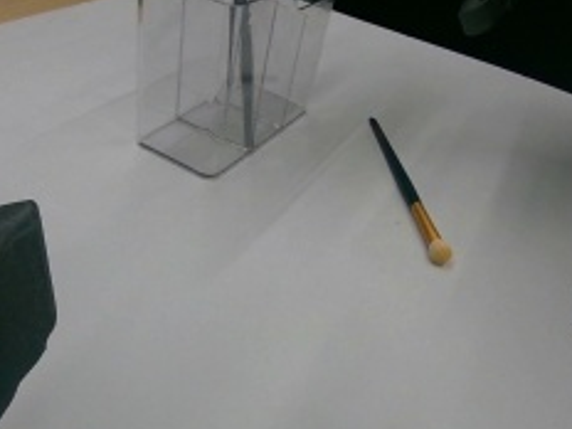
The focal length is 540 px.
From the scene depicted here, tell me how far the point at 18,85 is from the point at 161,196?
0.497 ft

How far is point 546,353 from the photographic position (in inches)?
10.12

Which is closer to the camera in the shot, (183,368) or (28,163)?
(183,368)

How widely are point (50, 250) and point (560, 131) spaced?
422 mm

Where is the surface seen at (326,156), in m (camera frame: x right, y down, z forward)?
(0.027, -0.039, 0.363)

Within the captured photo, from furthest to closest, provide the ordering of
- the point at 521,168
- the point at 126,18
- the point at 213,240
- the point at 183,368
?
1. the point at 126,18
2. the point at 521,168
3. the point at 213,240
4. the point at 183,368

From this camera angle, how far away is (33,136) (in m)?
0.321

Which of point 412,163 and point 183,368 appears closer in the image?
point 183,368

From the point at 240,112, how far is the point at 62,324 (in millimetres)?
152

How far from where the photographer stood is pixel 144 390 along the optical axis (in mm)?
203

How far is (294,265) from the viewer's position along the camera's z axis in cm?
27.4

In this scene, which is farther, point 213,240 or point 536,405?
point 213,240

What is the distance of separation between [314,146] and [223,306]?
0.529 ft

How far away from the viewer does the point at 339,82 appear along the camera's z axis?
1.516 ft

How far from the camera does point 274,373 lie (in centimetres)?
22.0

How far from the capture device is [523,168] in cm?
40.3

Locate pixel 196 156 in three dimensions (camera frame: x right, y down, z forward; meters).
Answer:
(-0.053, -0.034, 0.318)

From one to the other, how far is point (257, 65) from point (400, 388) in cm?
18.5

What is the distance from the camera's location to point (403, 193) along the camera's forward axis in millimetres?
339

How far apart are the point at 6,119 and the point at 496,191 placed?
1.056ft

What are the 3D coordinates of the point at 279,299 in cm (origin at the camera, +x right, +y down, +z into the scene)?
(-0.3, 4.1, 25.3)

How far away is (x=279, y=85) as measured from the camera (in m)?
0.340

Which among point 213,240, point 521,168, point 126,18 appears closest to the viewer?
point 213,240
